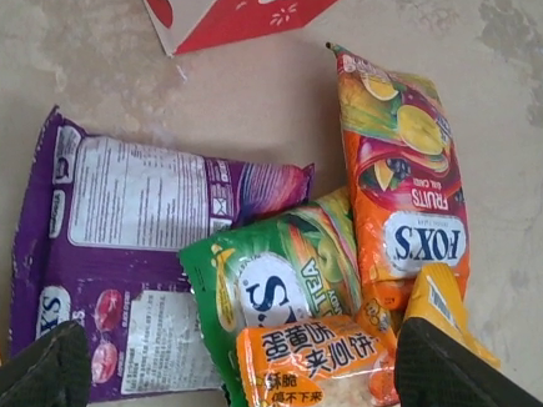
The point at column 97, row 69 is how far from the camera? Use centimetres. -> roughly 25.6 centimetres
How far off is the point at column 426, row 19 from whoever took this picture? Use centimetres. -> roughly 40.9 centimetres
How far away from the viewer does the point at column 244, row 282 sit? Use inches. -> roughly 8.9 inches
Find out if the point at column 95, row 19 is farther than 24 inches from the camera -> nope
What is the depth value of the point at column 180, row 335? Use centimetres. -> roughly 22.4 centimetres
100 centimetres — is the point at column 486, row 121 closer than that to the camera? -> yep
